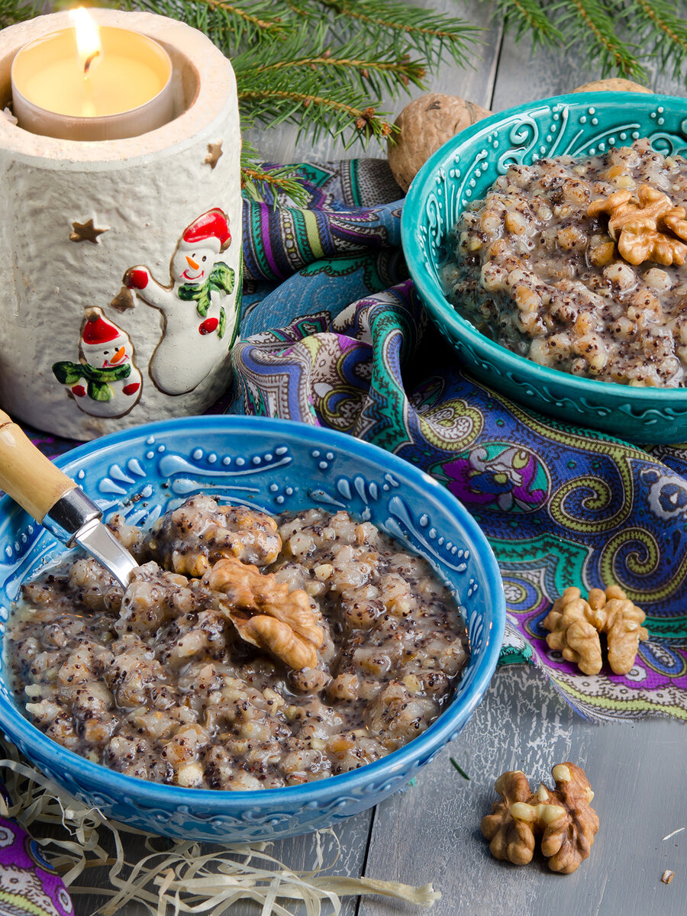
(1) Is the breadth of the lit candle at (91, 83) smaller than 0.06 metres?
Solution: yep
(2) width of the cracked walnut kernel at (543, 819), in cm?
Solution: 2.8 centimetres
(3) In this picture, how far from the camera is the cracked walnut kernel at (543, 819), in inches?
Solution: 15.4 inches
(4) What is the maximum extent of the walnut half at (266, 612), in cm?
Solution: 3.2 centimetres
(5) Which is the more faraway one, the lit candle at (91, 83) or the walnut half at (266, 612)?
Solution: the lit candle
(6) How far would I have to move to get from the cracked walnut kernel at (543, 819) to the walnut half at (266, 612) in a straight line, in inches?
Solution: 3.3 inches
